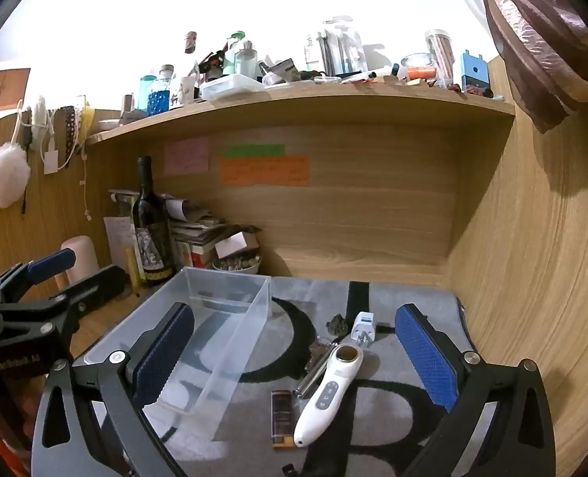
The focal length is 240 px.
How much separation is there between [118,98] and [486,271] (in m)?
1.063

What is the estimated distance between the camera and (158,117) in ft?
0.972

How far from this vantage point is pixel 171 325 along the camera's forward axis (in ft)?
0.270

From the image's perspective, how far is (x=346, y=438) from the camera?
183 millimetres

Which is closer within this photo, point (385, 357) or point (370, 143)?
point (385, 357)

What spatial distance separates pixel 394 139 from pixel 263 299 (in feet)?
1.272

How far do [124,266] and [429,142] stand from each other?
75.8 cm

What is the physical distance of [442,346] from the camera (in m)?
0.068

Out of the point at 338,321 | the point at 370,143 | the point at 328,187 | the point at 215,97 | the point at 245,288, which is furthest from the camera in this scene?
the point at 328,187

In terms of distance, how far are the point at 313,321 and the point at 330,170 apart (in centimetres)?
29.8

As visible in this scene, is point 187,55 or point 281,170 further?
point 281,170

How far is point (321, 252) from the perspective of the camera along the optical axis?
1.757ft

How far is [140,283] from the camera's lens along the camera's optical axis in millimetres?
485

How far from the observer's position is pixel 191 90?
12.51 inches

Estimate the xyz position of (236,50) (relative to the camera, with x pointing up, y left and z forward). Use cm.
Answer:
(35.0, 10.7, 33.9)

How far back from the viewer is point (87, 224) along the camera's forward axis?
403mm

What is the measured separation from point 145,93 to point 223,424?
2.039ft

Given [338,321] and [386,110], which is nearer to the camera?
[386,110]

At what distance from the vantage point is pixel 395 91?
0.716 feet

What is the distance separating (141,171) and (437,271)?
657mm

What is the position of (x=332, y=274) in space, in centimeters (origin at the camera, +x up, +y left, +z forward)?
(-8.3, -8.9, 54.5)

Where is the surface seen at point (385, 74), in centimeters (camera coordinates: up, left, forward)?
(19.8, -11.0, 22.7)

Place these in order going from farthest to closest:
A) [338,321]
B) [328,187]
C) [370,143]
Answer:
[328,187], [370,143], [338,321]
